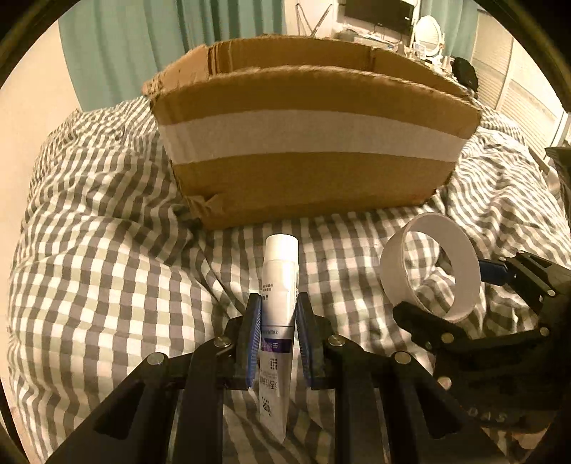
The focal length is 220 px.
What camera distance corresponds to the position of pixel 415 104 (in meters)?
0.104

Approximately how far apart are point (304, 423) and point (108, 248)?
19.3 centimetres

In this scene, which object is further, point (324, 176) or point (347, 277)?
point (347, 277)

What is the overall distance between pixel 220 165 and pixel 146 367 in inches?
4.69

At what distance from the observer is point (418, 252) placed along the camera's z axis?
19.2 cm

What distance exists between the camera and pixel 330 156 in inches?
5.45

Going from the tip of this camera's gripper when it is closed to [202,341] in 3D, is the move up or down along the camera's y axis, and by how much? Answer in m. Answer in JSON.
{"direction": "down", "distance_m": 0.034}

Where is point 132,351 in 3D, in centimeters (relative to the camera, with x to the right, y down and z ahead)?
(-8.5, 6.3, 9.8)

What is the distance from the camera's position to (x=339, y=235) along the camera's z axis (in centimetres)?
20.5

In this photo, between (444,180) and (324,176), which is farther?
(444,180)

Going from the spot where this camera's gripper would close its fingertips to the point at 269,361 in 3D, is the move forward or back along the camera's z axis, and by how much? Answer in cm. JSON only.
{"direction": "back", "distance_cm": 2.6}

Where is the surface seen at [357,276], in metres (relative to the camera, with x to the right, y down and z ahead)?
(0.072, 0.028, 0.185)

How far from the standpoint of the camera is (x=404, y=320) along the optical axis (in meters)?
0.110

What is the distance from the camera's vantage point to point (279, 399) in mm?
96

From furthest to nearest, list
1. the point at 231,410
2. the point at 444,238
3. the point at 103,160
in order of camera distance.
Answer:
the point at 103,160 → the point at 444,238 → the point at 231,410

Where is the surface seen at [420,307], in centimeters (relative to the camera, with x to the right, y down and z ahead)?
(8.6, 3.7, 10.7)

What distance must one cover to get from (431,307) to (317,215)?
14.3 centimetres

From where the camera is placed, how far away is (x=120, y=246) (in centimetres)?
13.9

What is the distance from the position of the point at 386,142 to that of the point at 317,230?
0.106 metres

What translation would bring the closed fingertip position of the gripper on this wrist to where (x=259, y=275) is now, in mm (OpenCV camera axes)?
(-15, -7, 62)

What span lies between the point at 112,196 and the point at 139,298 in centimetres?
11.3

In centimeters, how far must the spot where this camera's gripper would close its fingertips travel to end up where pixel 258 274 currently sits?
6.5

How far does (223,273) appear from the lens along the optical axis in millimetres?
189

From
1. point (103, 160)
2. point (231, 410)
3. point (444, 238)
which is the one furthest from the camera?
point (103, 160)

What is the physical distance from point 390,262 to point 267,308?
0.084m

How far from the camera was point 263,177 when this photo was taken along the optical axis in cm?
14.7

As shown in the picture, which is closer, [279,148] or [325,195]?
[279,148]
